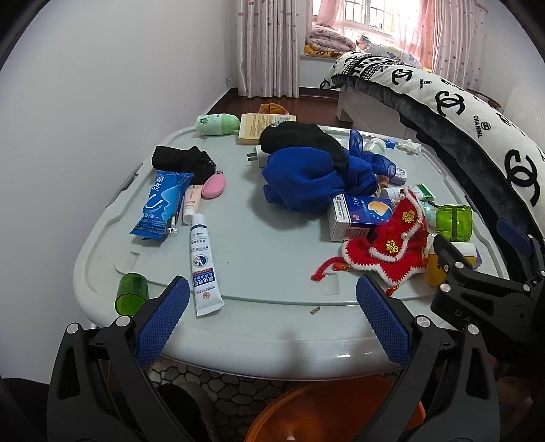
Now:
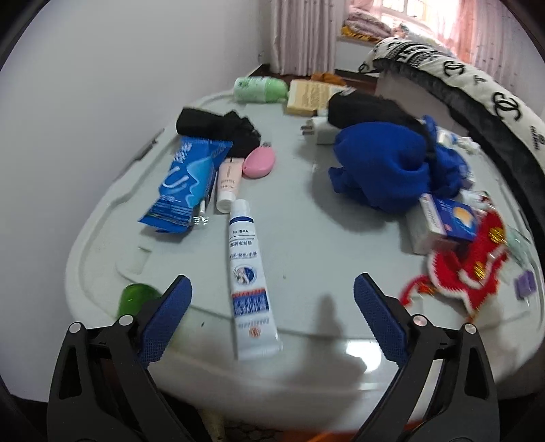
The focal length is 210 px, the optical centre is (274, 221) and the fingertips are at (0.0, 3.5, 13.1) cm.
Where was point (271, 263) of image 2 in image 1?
[219, 254]
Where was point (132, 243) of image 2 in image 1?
[125, 250]
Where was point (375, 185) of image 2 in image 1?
[287, 193]
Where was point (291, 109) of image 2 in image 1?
[241, 140]
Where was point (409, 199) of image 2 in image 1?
[315, 200]
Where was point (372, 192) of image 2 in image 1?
[287, 200]
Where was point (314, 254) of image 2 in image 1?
[250, 247]
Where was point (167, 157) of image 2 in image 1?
[147, 186]
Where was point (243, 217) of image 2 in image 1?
[199, 225]
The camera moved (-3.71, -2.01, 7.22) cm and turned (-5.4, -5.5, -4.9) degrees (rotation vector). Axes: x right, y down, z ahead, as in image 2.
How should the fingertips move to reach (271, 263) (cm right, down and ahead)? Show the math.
Same point in image 1: (219, 254)
Lens distortion: small
Without the rotation = (219, 254) rotated by (5.4, 5.5, 4.9) degrees = (239, 230)
Shift in y = 230 - 263 = -33 px
Pixels from centre = 230 - 221 = 9 px
Depth = (focal length * move down - pixels from centre * move ahead) / shift = (210 * (-2.01) - 9 * 7.22) / (-33) = (-422.1 - 64.98) / (-33) = -487.08 / (-33) = 14.8 cm
Right of the camera = (x - centre x) * depth / focal length = (271 - 274) * 14.8 / 210 = -0.2 cm
Down from the camera = (y - centre y) * depth / focal length = (263 - 221) * 14.8 / 210 = 3.0 cm
From the fingertips = (right, down, depth) - fingertips = (-0.2, 3.0, 14.8) - (0.0, 3.5, 13.1) = (-0.2, -0.5, 1.7) cm
Between the fingers? no
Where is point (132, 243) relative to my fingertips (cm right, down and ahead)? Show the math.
Same point in image 1: (125, 250)
Lens distortion: significant, but it mostly cancels in the depth
Without the rotation = (125, 250) rotated by (5.4, 5.5, 4.9) degrees = (153, 218)
Shift in y = 218 - 243 = -25 px
Pixels from centre = 218 - 221 = -3 px
Depth = (focal length * move down - pixels from centre * move ahead) / shift = (210 * (-2.01) - (-3) * 7.22) / (-25) = (-422.1 - (-21.66)) / (-25) = -400.44 / (-25) = 16.0 cm
Right of the camera ≈ -13.0 cm
Down from the camera ≈ 2.1 cm
From the fingertips = (right, down, depth) - fingertips = (-13.0, 2.1, 16.0) - (0.0, 3.5, 13.1) = (-13.0, -1.4, 2.9) cm
Between the fingers? no
